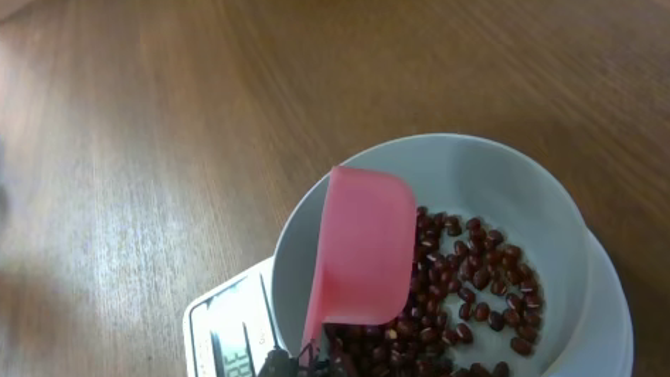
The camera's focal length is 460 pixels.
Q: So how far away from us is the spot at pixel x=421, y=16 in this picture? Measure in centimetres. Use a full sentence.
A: In this image, the depth of the spot at pixel x=421, y=16 is roughly 40 cm.
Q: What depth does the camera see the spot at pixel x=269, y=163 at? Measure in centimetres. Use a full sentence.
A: The camera is separated from the spot at pixel x=269, y=163 by 35 cm.
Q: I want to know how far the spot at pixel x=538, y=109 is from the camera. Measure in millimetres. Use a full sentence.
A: From where the picture was taken, the spot at pixel x=538, y=109 is about 301 mm away.
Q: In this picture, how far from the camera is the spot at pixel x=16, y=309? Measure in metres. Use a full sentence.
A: In this image, the depth of the spot at pixel x=16, y=309 is roughly 0.36 m.
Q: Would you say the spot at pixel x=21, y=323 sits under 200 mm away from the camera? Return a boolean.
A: false
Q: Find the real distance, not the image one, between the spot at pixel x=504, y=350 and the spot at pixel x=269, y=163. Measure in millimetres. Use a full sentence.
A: The actual distance between the spot at pixel x=504, y=350 and the spot at pixel x=269, y=163 is close to 224 mm.
